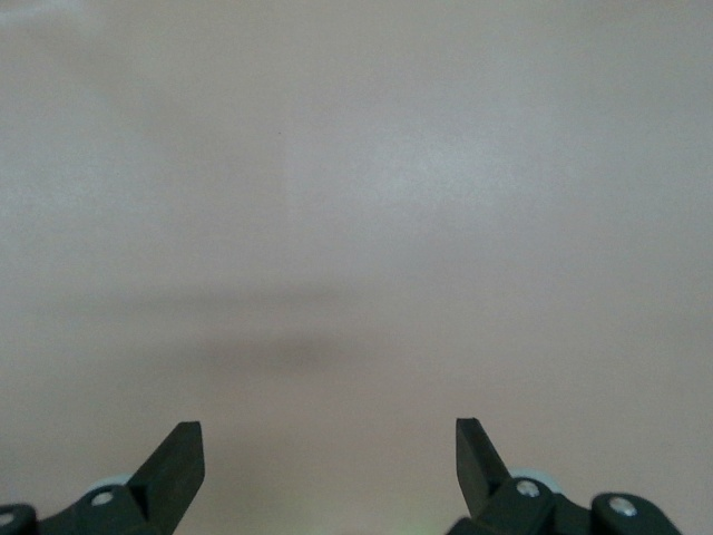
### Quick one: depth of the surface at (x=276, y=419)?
Around 670 mm.

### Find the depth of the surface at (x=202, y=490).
Approximately 686 mm.

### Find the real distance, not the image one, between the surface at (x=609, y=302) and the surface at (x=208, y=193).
They're about 618 mm apart.

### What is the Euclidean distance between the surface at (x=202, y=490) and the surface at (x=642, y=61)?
I get 923 mm.

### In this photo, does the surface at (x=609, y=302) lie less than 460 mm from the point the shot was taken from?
No.

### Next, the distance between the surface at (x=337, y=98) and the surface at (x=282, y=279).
Somewhere around 274 mm.

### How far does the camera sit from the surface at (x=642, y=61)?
The depth is 603 mm.

